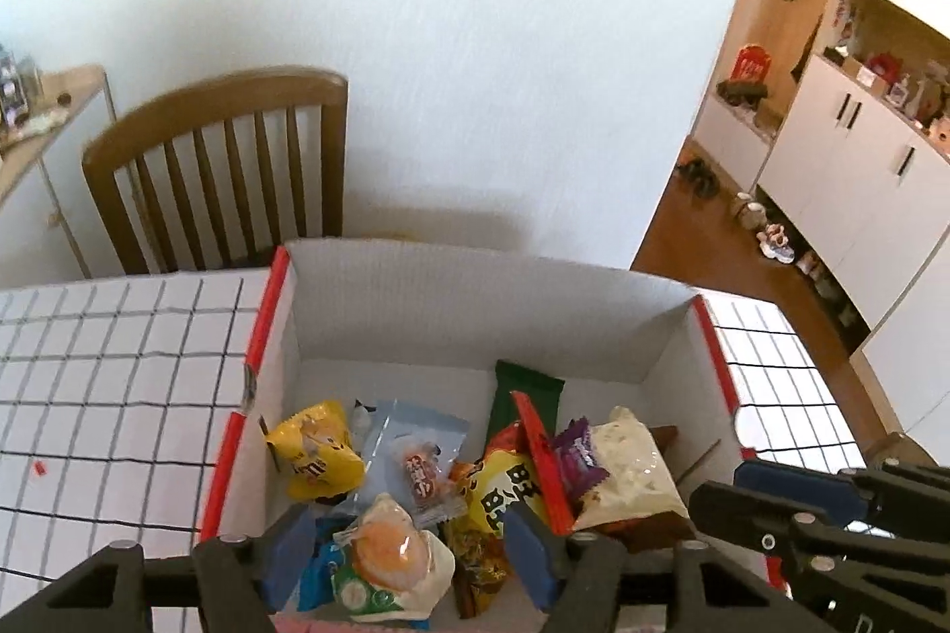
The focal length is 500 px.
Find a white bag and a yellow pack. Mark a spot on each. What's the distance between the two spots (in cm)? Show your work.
White bag: pixel (630, 466), depth ≈ 24.9 cm
Yellow pack: pixel (314, 459), depth ≈ 27.3 cm
Difference across the image ≈ 17.1 cm
Depth difference = 27.3 - 24.9 = 2.4 cm
Straight-line distance = sqrt(difference across the image^2 + depth difference^2) = sqrt(17.1^2 + 2.4^2) = 17.3 cm
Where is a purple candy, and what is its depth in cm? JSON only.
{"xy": [577, 453], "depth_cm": 26.1}
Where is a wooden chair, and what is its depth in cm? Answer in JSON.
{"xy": [227, 160], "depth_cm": 75.8}
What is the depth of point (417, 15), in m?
0.72
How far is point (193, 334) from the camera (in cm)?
37.7
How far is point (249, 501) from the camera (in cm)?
24.2
